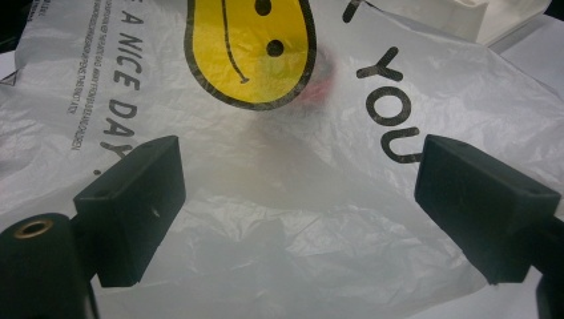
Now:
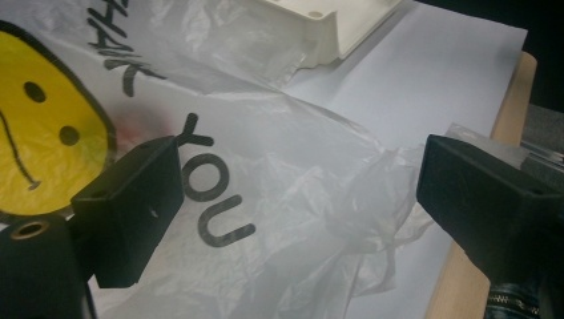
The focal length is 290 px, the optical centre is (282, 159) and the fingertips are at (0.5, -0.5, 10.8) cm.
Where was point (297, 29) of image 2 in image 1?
[443, 14]
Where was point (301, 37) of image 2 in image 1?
[444, 22]
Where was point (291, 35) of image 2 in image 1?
[436, 18]
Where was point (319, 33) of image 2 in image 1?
[464, 21]
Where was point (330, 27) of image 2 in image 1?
[478, 16]
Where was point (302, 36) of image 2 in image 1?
[445, 21]
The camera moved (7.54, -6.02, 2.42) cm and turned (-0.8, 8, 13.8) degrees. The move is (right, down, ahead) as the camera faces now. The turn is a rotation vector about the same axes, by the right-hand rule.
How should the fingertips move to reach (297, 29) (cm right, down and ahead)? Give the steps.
Match in image 1: (443, 14)
Lens distortion: small
Without the rotation = (443, 14) rotated by (0.8, -8, -13.8) degrees = (358, -11)
Parallax in x = 358 - 297 = 61 px
Pixels from centre = 358 - 282 = 76 px
Depth = (focal length · move right - pixels from centre · move ahead) / parallax = (290 · 7.54 - 76 · 2.42) / 61 = (2186.6 - 183.92) / 61 = 2002.68 / 61 = 32.8 cm
Right of the camera = (x - centre x) · depth / focal length = (297 - 282) · 32.8 / 290 = 1.7 cm
Down from the camera = (y - centre y) · depth / focal length = (29 - 159) · 32.8 / 290 = -14.7 cm
Offset = (right, down, depth) - fingertips = (1.7, -14.7, 32.8) - (0.5, -0.5, 10.8) = (1.2, -14.2, 22.0) cm
Between the fingers? no
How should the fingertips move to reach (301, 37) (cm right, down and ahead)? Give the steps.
Match in image 1: (444, 22)
Lens distortion: small
Without the rotation = (444, 22) rotated by (0.8, -8, -13.8) degrees = (361, -3)
Parallax in x = 361 - 301 = 60 px
Pixels from centre = 361 - 282 = 79 px
Depth = (focal length · move right - pixels from centre · move ahead) / parallax = (290 · 7.54 - 79 · 2.42) / 60 = (2186.6 - 191.18) / 60 = 1995.42 / 60 = 33.3 cm
Right of the camera = (x - centre x) · depth / focal length = (301 - 282) · 33.3 / 290 = 2.2 cm
Down from the camera = (y - centre y) · depth / focal length = (37 - 159) · 33.3 / 290 = -14.0 cm
Offset = (right, down, depth) - fingertips = (2.2, -14.0, 33.3) - (0.5, -0.5, 10.8) = (1.7, -13.5, 22.5) cm
Between the fingers? no
